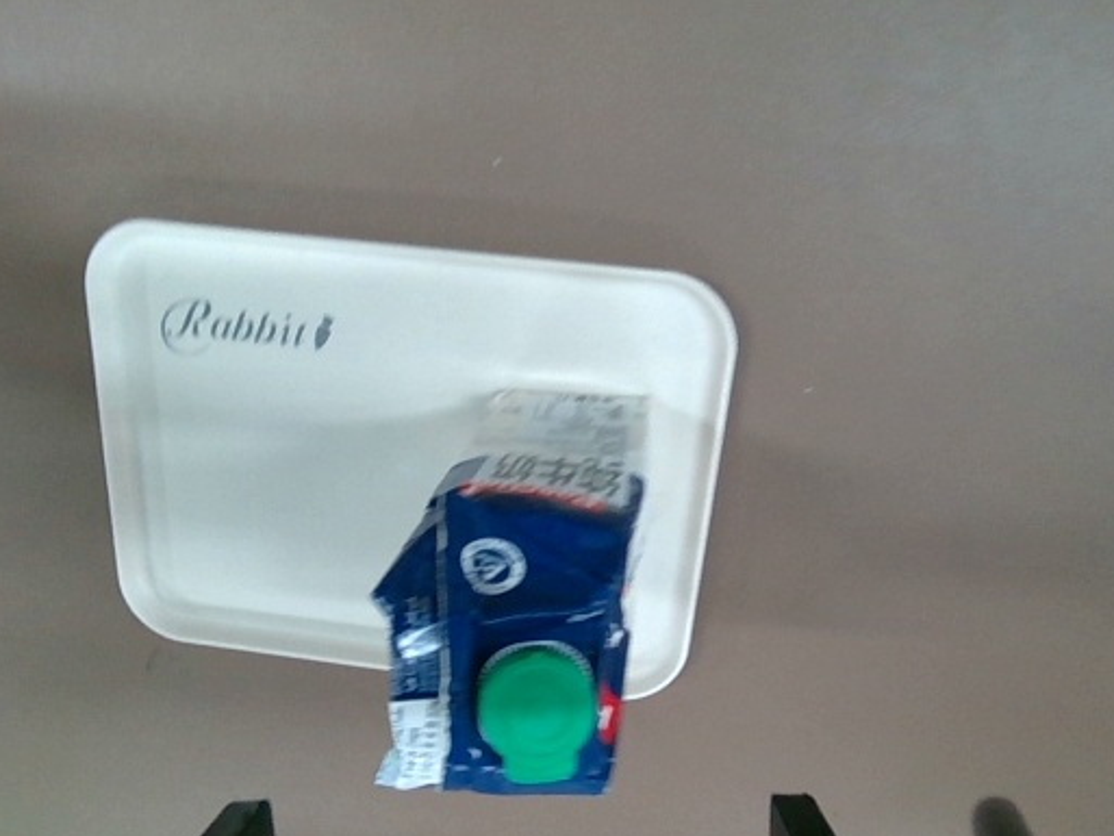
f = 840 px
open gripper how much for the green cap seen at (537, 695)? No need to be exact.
3 centimetres.

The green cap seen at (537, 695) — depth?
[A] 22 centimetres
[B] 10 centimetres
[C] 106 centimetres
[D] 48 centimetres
[A]

